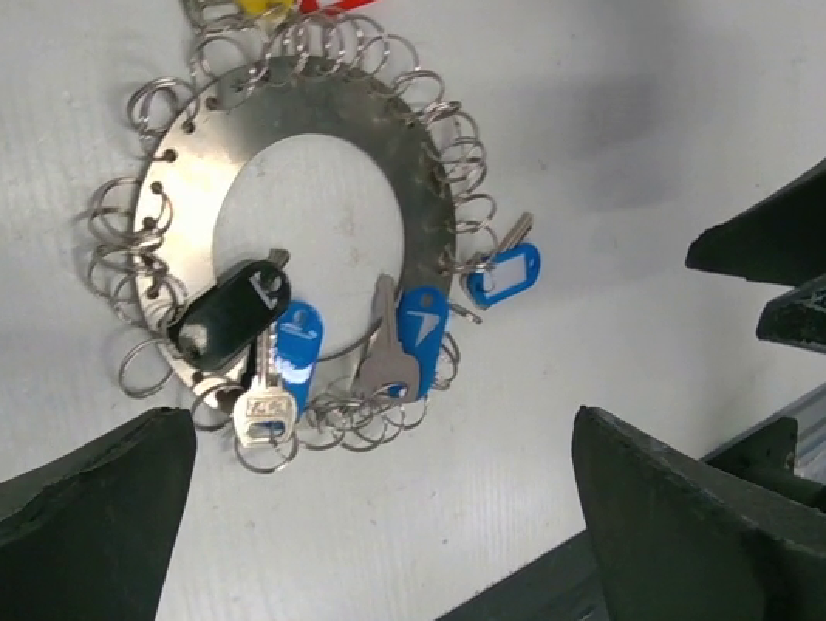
Distance from the fingertips to the blue tag at column 424, row 304: 139 millimetres.
